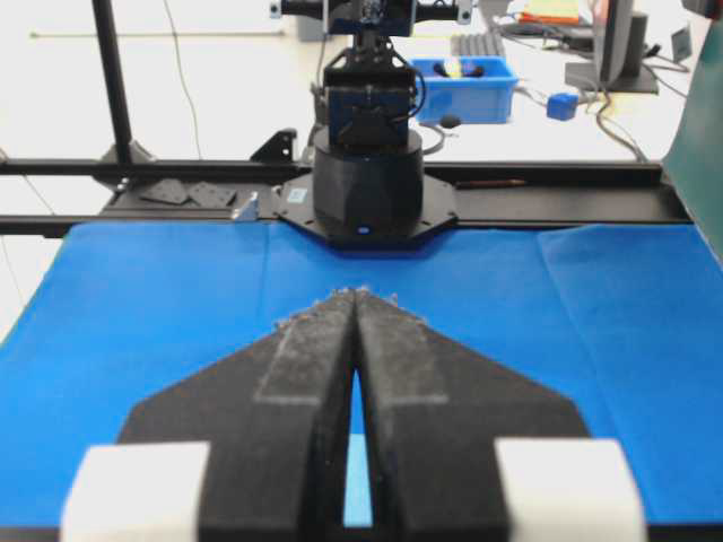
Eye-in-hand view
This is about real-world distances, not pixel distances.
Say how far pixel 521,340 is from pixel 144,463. Roughly 0.585 meters in a straight line.
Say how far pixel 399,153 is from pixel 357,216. Roughly 0.078 meters in a straight line.
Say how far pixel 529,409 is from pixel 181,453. Roughly 0.040 meters in a straight line.
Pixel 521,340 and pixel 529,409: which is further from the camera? Pixel 521,340, I'd say.
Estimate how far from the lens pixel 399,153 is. Maybe 0.719 meters.
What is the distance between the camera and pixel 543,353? Maybe 0.621 meters.
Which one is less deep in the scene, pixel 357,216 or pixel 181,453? Pixel 181,453 is the nearer one.
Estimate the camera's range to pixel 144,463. Somewhere near 0.078 meters.
